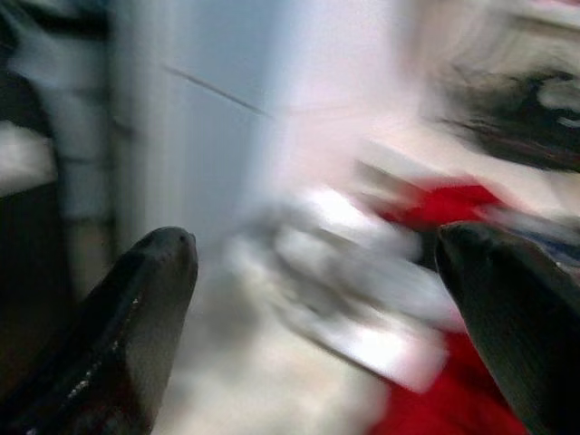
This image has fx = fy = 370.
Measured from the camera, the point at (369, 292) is 21 cm away.
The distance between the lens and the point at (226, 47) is 30 cm.
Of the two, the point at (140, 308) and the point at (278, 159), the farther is the point at (278, 159).
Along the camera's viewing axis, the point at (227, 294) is 25 cm out.
